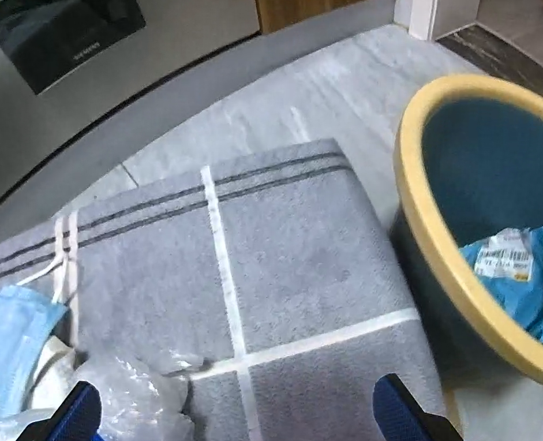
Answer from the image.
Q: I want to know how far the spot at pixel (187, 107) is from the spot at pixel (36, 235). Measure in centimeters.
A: 43.5 cm
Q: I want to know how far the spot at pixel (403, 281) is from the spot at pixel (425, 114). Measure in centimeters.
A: 11.7 cm
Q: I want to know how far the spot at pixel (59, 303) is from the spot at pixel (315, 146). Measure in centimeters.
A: 21.9 cm
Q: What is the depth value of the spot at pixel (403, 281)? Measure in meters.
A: 0.211 m
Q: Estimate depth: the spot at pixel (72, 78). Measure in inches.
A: 17.1 in
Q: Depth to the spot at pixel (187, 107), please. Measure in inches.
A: 24.7 in
